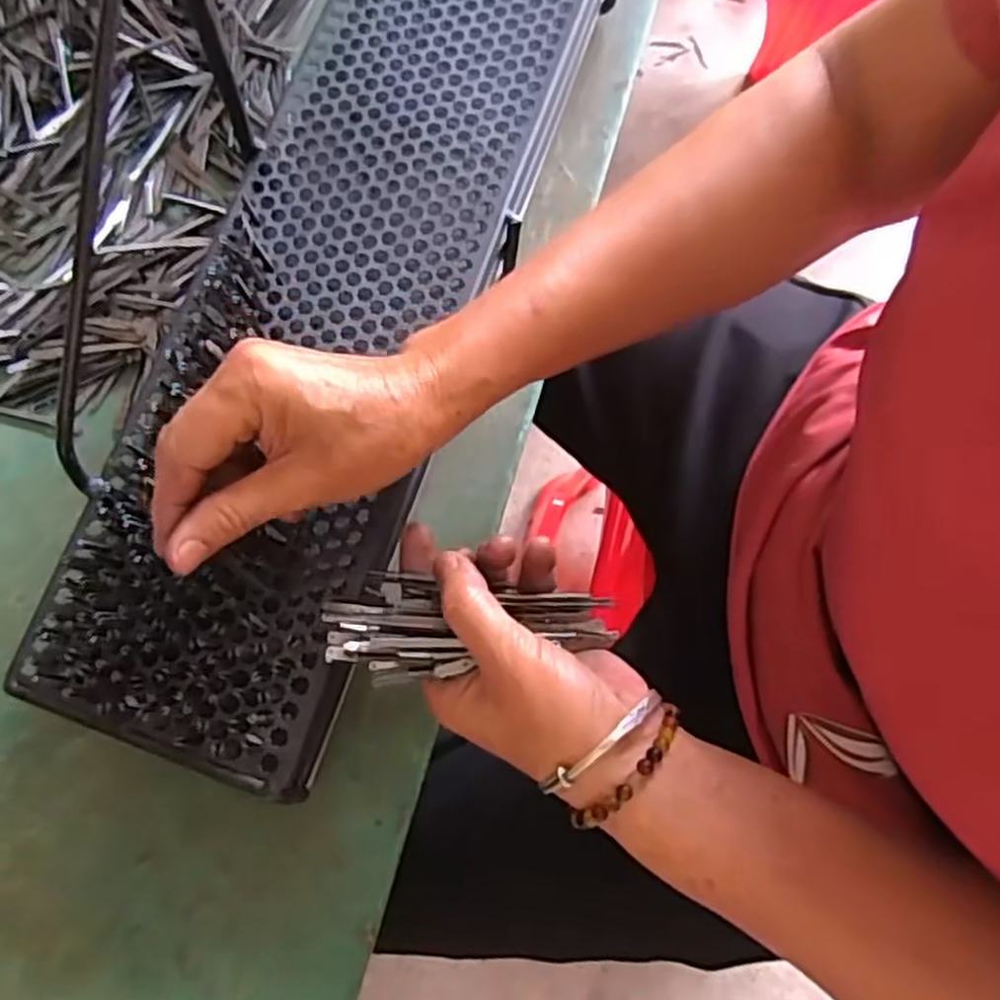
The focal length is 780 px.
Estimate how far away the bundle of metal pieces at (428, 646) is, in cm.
33.3
